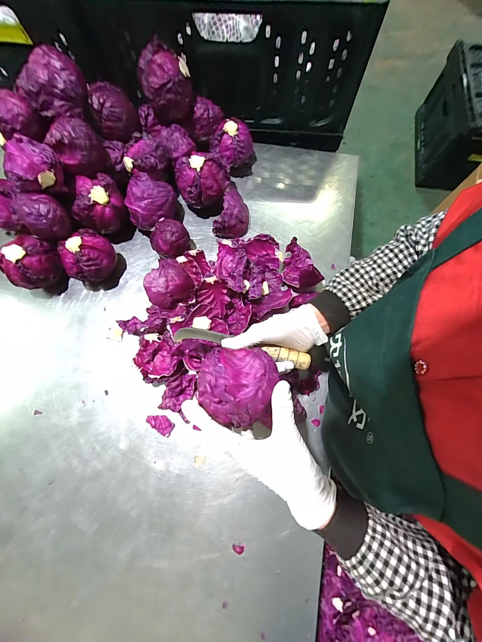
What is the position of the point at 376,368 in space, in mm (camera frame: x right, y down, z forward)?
(132, 47, 254)

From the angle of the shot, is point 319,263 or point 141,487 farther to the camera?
point 319,263

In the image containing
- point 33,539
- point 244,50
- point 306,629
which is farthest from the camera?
point 244,50

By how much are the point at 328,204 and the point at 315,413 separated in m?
0.488

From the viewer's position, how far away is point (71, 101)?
0.505 meters

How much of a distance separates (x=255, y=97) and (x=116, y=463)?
0.967 m

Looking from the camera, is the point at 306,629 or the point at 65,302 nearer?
the point at 306,629

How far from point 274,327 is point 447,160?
5.167ft

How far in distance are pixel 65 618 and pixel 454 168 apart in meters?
2.073

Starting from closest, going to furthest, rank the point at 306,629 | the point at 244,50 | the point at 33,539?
1. the point at 306,629
2. the point at 33,539
3. the point at 244,50

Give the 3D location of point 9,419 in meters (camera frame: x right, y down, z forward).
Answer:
(-0.458, 0.195, 0.513)

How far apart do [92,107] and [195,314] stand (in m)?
0.495

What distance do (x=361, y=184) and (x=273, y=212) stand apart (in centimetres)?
116.0

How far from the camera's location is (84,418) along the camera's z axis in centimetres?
50.8

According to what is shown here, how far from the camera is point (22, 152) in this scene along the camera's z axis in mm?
440

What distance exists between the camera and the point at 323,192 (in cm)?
63.7

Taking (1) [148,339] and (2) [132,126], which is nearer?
(1) [148,339]

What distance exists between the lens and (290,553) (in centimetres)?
43.8

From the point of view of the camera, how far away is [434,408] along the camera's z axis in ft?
0.633

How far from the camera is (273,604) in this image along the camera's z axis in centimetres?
42.1

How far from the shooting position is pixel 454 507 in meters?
0.170

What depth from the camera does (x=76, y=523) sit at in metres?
0.468

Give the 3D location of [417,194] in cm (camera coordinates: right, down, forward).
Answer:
(99.3, -71.0, 146.3)
